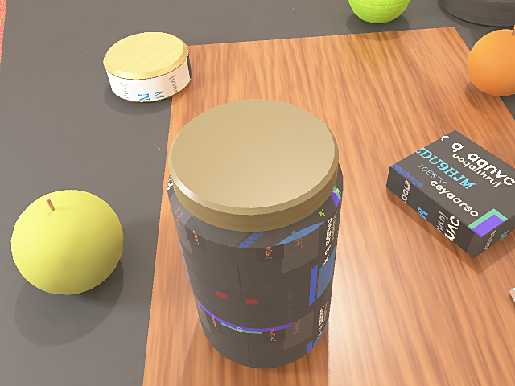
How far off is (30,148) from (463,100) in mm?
410

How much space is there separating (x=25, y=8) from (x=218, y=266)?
585mm

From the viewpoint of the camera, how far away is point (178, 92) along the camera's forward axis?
0.508m

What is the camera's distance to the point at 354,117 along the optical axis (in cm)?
47.4

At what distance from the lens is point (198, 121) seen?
0.812 ft

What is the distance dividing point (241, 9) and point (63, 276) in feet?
1.433

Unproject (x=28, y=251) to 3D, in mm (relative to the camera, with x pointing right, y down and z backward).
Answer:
(-141, 36, -312)

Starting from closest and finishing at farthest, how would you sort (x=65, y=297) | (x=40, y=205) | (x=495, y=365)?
(x=495, y=365) → (x=40, y=205) → (x=65, y=297)

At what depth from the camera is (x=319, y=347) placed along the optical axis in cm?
31.8

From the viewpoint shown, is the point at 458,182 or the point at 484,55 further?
the point at 484,55

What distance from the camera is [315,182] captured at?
8.48 inches

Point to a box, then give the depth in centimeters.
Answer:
(459, 190), 37.1 centimeters

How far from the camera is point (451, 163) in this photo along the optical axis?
0.391 m

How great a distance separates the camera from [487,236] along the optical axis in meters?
0.344

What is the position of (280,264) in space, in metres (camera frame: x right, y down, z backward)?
(0.010, 0.033, -0.229)

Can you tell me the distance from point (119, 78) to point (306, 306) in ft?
1.046

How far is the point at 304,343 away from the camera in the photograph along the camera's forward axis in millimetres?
297

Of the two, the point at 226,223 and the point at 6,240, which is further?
the point at 6,240
